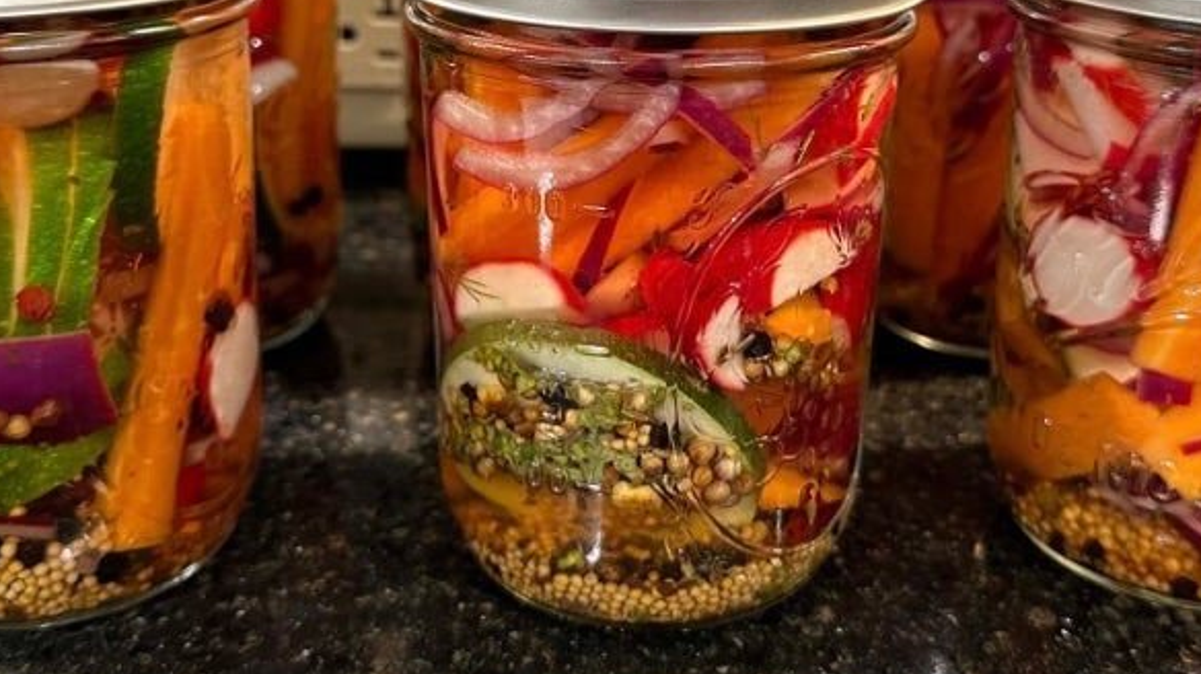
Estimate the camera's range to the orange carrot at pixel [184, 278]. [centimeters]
36.0 cm
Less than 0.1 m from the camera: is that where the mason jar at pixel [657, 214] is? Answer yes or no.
No
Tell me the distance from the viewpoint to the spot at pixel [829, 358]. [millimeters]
360 mm
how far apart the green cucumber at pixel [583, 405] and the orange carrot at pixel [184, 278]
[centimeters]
7.4 cm
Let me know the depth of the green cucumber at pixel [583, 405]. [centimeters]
34.7 cm
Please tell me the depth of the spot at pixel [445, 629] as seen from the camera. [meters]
0.367 m
